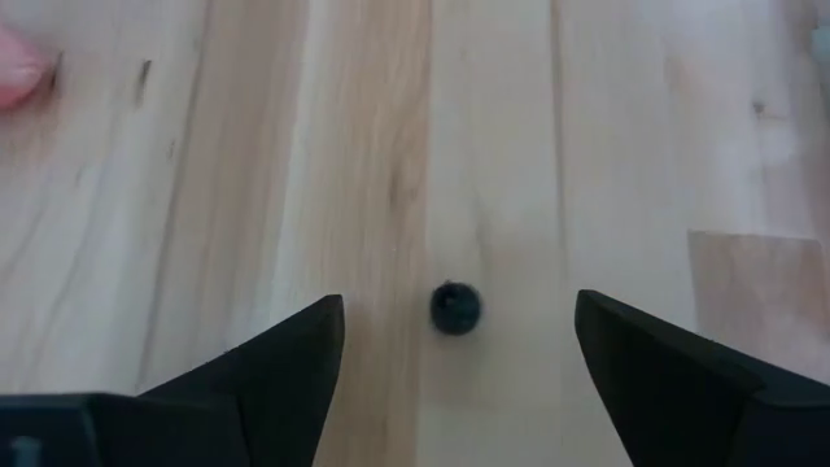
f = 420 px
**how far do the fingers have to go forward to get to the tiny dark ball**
12 millimeters

